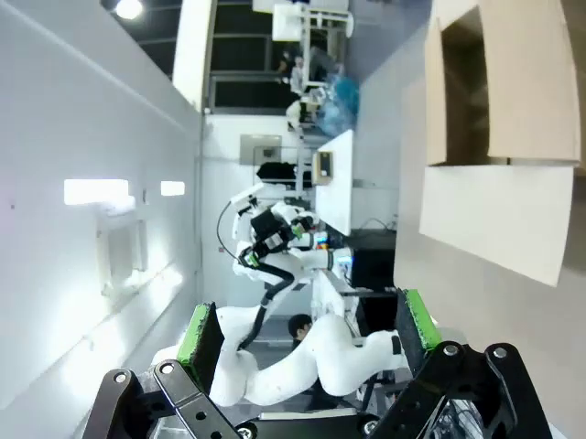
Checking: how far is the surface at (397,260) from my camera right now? 95.2 centimetres.
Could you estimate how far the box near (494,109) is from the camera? 32.1 centimetres.
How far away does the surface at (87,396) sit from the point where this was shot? 190.1 centimetres.
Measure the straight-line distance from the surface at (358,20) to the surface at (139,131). 338.9 centimetres.
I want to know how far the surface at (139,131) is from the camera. 314.0 centimetres.
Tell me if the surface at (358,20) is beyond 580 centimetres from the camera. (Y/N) N.
